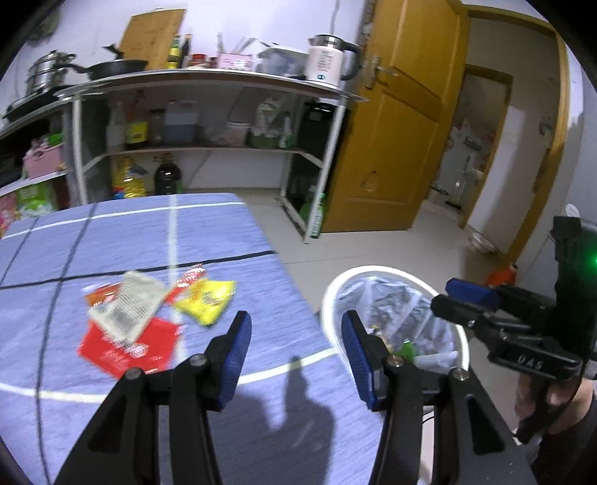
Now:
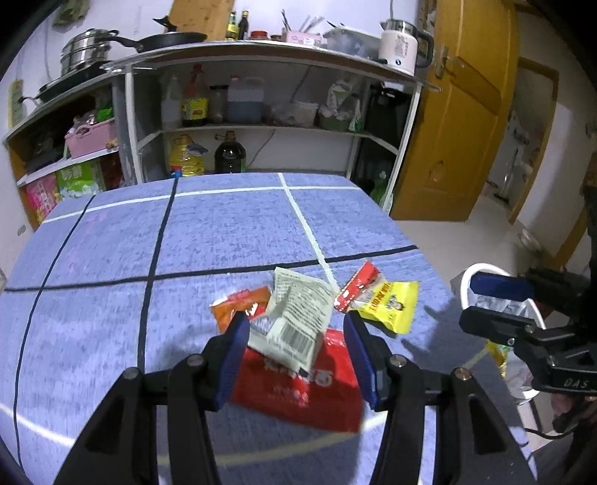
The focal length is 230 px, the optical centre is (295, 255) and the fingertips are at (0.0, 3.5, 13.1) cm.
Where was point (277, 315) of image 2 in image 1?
[113, 302]
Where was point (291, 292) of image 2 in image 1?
[124, 286]
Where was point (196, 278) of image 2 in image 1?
[86, 279]
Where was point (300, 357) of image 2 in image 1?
[125, 333]
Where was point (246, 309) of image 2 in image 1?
[104, 299]
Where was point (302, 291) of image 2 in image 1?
[132, 286]
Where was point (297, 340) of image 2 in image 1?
[123, 321]
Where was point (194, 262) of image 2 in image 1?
[87, 268]
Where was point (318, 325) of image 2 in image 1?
[142, 312]
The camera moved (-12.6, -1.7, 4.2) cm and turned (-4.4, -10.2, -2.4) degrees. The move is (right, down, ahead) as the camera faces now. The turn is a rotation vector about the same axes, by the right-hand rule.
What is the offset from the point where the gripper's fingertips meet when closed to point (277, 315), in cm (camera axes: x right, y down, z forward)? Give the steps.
Same point in image 1: (113, 302)
Lens distortion: too large to triangulate
Estimated depth ≈ 14.6 cm
Right of the camera = (x - centre x) · depth / focal length = (277 - 295) · 14.6 / 230 = -1.1 cm
Down from the camera = (y - centre y) · depth / focal length = (315 - 255) · 14.6 / 230 = 3.8 cm
From the fingertips = (right, down, depth) - fingertips = (-1.1, 3.8, 14.6) - (0.0, 3.5, 13.1) = (-1.1, 0.3, 1.5) cm
Between the fingers? maybe
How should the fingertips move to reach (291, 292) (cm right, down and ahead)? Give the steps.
Same point in image 1: (124, 286)
Lens distortion: too large to triangulate
Estimated depth ≈ 16.1 cm
Right of the camera = (x - centre x) · depth / focal length = (291 - 295) · 16.1 / 230 = -0.3 cm
Down from the camera = (y - centre y) · depth / focal length = (292 - 255) · 16.1 / 230 = 2.6 cm
From the fingertips = (right, down, depth) - fingertips = (-0.3, 2.6, 16.1) - (0.0, 3.5, 13.1) = (-0.3, -0.9, 3.0) cm
Between the fingers? no
